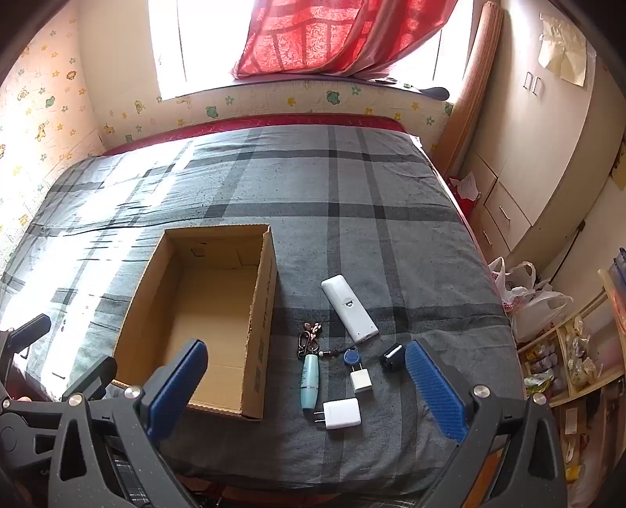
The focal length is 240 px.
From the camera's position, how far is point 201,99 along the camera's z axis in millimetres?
1029

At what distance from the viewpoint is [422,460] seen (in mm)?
249

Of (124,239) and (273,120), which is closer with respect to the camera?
(124,239)

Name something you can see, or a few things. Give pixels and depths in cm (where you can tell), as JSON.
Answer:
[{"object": "grey plaid bed", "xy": [352, 187], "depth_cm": 64.1}, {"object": "small white plug", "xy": [359, 381], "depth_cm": 32.7}, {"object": "metal keyring", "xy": [309, 340]}, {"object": "pale blue tube", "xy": [309, 381], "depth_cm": 33.1}, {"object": "white remote", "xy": [350, 308], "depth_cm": 40.8}, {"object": "larger white charger", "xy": [340, 413], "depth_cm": 29.6}]

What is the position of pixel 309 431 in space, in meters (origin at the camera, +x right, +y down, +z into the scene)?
(0.001, 0.235, 0.296)

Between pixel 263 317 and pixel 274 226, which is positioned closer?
pixel 263 317

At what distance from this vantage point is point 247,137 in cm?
83.5

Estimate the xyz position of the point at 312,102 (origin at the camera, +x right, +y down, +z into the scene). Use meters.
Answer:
(0.021, -0.928, 1.094)

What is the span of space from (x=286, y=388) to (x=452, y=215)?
586 millimetres

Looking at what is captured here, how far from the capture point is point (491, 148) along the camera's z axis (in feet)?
2.999

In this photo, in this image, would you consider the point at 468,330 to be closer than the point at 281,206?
Yes

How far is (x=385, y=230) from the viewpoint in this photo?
54.0 centimetres

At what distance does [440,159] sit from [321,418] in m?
1.525

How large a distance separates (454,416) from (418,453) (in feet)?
1.052

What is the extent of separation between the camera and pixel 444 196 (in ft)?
2.013

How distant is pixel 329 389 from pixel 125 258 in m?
0.593

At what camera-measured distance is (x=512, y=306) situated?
84.2 centimetres

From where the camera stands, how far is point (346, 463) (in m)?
0.263
